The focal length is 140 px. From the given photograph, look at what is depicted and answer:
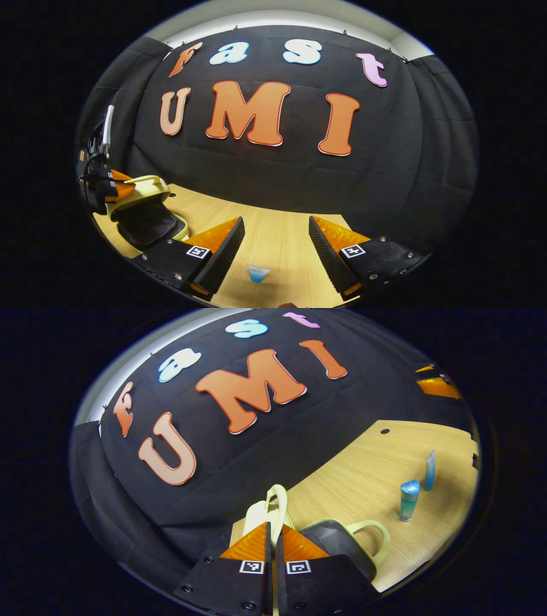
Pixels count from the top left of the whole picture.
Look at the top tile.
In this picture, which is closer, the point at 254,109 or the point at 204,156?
the point at 254,109

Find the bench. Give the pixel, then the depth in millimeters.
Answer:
(273, 231), 495 millimeters

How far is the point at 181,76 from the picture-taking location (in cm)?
52.2

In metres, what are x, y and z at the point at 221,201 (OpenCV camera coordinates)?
(-0.295, 0.261, 0.670)

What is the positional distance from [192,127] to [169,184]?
1.603ft

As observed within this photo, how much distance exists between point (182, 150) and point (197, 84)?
15.92 inches

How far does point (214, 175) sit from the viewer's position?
636 millimetres

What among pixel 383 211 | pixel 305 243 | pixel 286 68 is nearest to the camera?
pixel 305 243

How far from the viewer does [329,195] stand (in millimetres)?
603

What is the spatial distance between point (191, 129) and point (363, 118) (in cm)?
79.4

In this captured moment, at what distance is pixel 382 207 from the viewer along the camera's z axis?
1.869 feet

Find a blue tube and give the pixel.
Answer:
(258, 272)

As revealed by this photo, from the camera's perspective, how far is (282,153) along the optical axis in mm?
562

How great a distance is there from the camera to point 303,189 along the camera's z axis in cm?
60.8

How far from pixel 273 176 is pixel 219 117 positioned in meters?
0.374

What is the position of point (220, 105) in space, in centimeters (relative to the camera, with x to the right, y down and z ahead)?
(-24.0, -26.3, 52.5)

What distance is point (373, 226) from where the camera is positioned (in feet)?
1.977

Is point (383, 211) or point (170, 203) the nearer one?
point (170, 203)

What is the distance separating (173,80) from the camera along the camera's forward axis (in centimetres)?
53.1
